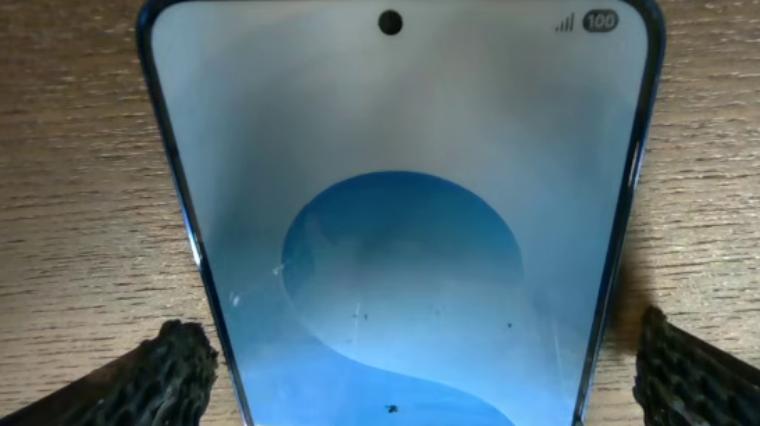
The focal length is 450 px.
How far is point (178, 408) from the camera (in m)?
0.084
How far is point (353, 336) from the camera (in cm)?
8.8
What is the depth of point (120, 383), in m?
0.069
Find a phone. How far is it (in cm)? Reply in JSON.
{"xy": [403, 121], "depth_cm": 6.8}
